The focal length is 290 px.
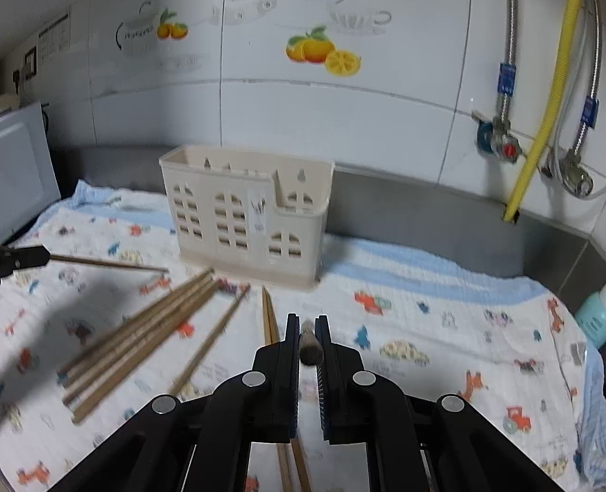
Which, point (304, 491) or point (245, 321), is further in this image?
point (245, 321)

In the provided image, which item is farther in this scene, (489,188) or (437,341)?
(489,188)

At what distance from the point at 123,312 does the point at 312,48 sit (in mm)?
407

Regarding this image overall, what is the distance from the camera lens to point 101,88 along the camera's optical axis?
1.326ft

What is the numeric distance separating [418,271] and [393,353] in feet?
0.51

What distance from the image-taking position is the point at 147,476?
0.130ft

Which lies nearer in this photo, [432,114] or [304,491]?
[304,491]

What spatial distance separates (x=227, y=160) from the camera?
1.100 feet

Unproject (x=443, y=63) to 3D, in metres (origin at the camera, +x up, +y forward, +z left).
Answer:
(0.233, 0.280, -0.177)

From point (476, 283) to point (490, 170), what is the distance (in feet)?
0.56

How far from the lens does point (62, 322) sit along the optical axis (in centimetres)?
25.9

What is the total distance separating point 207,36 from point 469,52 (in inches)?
14.33

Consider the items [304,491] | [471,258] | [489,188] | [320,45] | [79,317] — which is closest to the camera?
[304,491]

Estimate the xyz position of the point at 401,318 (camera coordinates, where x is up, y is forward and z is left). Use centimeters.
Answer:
(-8.5, 31.7, -11.5)

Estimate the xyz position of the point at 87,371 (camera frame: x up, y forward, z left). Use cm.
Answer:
(-13.0, 21.8, 22.7)

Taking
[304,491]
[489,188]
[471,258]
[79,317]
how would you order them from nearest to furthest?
[304,491] < [79,317] < [489,188] < [471,258]

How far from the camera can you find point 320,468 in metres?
0.18

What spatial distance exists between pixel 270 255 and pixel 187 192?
0.12m

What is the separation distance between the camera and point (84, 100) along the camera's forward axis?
1.398 ft

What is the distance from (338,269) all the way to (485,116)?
0.962ft

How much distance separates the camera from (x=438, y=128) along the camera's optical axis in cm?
33.2

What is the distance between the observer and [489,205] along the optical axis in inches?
13.50

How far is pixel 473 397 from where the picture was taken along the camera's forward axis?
22.8cm
